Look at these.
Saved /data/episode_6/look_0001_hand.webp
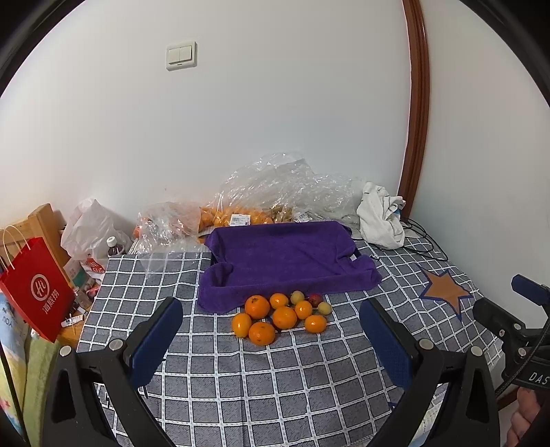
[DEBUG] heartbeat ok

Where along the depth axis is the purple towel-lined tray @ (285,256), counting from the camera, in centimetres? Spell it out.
Forty-nine centimetres
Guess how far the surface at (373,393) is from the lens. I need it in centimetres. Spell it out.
Twenty-two centimetres
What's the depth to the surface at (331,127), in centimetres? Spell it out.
Fifty-nine centimetres
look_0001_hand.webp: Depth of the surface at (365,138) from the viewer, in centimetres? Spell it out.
Sixty-two centimetres
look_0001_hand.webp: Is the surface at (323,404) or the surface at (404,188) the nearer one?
The surface at (323,404)
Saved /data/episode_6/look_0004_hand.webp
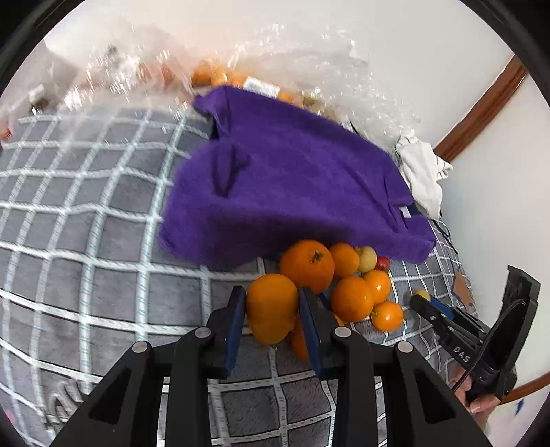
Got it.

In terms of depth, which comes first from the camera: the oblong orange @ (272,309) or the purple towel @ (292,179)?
The oblong orange
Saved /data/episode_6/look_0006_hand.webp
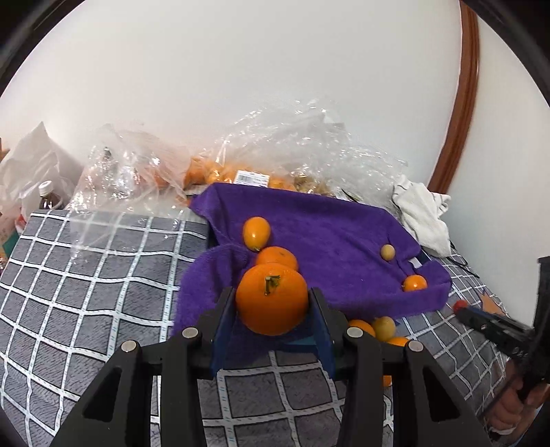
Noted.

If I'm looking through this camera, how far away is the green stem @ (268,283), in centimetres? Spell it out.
Ten centimetres
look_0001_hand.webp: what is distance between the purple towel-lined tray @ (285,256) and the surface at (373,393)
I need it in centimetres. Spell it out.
Thirty-five centimetres
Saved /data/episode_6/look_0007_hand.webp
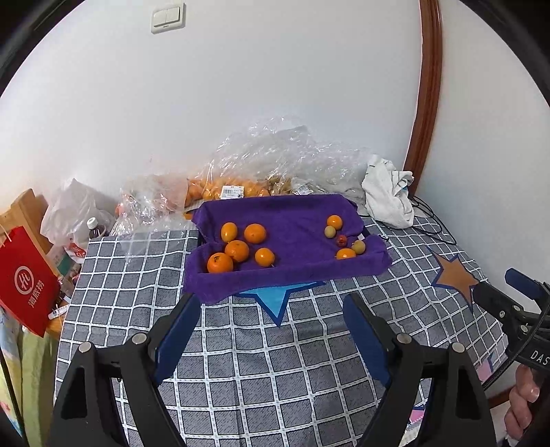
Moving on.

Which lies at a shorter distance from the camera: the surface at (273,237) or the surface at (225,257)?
The surface at (225,257)
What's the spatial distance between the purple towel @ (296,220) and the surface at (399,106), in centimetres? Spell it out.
Fifty-five centimetres
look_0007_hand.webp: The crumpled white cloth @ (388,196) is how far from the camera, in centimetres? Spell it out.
Forty-four centimetres
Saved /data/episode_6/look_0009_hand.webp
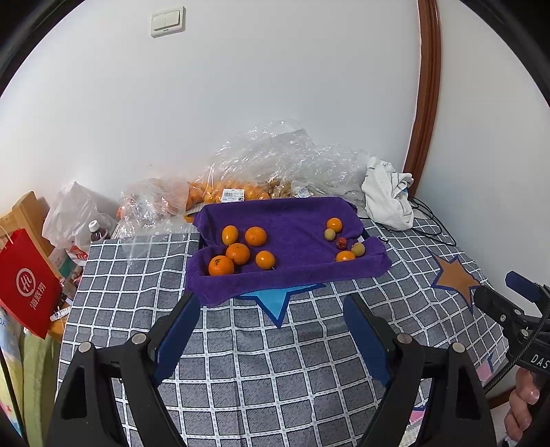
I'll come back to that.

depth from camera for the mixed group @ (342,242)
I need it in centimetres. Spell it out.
Forty centimetres
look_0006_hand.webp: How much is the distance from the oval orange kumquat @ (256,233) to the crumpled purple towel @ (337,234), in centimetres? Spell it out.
Fourteen centimetres
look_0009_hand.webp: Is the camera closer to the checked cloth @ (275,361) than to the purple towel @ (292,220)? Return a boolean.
True
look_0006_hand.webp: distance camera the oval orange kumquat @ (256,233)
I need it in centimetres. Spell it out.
Twenty-three centimetres
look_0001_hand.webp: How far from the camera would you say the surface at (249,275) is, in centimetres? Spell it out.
Forty-three centimetres
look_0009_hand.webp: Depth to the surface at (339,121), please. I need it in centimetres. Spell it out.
Fifty-four centimetres
